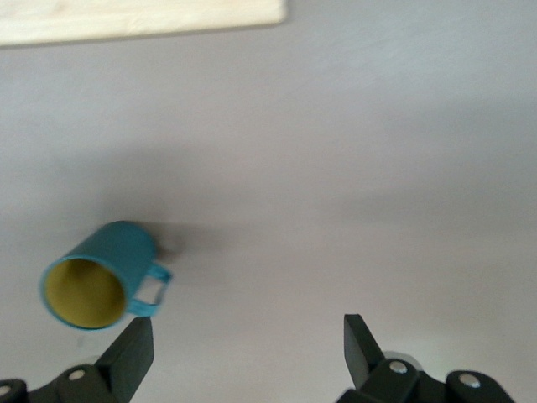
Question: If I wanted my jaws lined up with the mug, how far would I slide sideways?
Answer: left by 0.179 metres

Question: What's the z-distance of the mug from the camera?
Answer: 0.342 metres

